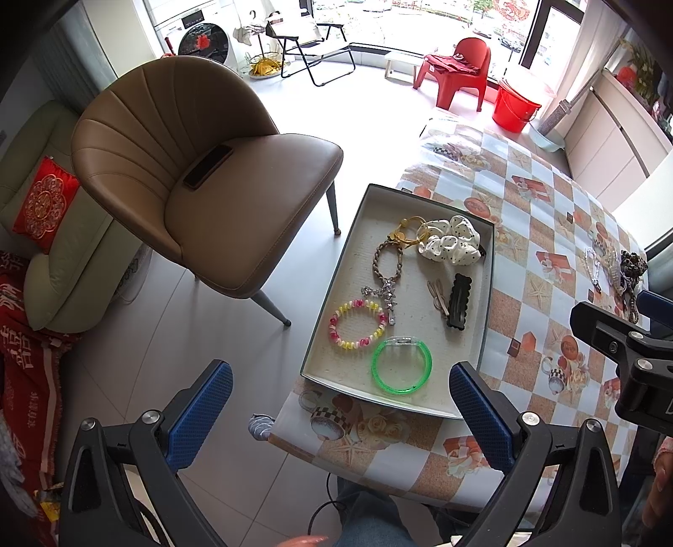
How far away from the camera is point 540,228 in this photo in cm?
38.3

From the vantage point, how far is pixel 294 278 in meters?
0.99

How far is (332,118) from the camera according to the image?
1312 mm

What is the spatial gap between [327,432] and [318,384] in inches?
2.51

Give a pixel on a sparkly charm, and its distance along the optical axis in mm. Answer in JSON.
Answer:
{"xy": [389, 298], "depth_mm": 341}

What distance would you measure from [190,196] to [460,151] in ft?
2.20

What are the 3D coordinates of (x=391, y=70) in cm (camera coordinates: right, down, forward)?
(40.4, -168.8, 147.1)

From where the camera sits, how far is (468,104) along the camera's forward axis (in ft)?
4.50

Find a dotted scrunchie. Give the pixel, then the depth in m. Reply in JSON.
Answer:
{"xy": [450, 239], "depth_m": 0.326}

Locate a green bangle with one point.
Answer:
(401, 365)

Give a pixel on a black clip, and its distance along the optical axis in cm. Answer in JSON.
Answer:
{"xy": [457, 300], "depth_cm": 33.6}

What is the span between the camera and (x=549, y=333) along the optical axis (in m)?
0.32

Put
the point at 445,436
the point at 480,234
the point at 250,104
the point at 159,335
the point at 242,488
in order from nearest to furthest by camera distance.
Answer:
the point at 445,436, the point at 480,234, the point at 250,104, the point at 242,488, the point at 159,335

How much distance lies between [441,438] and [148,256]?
1381mm

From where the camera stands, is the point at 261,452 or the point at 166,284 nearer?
the point at 261,452

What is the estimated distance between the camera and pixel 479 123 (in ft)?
4.25

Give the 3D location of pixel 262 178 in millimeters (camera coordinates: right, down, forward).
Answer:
(-192, -272, 586)

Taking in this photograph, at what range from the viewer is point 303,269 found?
100.3 cm

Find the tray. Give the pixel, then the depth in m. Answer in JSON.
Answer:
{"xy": [480, 331], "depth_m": 0.307}

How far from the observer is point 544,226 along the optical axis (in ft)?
1.26

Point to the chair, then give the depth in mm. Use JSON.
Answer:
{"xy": [252, 200], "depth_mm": 564}

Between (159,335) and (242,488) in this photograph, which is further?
(159,335)

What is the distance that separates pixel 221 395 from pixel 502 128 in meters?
2.03
